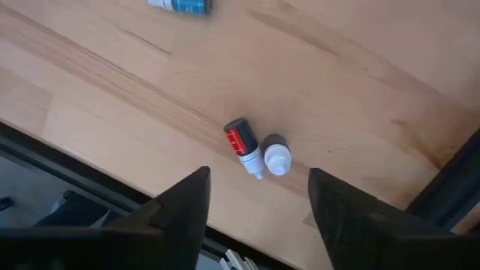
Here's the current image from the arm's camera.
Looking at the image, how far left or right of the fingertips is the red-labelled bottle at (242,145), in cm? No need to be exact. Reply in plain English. Measured sideways from the fingers, the position of the red-labelled bottle at (242,145) is 1 centimeter to the left.
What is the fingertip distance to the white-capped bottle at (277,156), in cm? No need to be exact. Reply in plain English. The white-capped bottle at (277,156) is located 6 centimeters from the end effector's fingertips.
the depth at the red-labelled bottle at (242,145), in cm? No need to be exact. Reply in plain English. From the lens, the red-labelled bottle at (242,145) is about 18 centimeters away.
